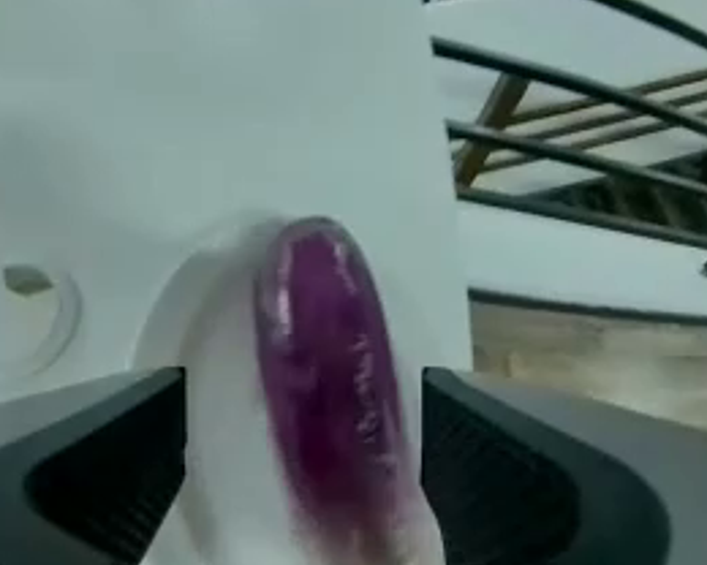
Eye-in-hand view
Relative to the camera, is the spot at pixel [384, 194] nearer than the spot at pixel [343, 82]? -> yes
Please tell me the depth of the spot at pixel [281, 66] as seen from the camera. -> 29.0 centimetres
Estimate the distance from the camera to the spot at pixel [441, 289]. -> 22.9 centimetres
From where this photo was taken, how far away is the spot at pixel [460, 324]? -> 22.2 centimetres
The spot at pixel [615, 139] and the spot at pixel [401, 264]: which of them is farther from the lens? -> the spot at pixel [615, 139]
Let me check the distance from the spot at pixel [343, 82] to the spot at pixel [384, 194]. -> 11.4 centimetres
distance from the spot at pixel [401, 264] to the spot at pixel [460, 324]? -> 4.6 centimetres
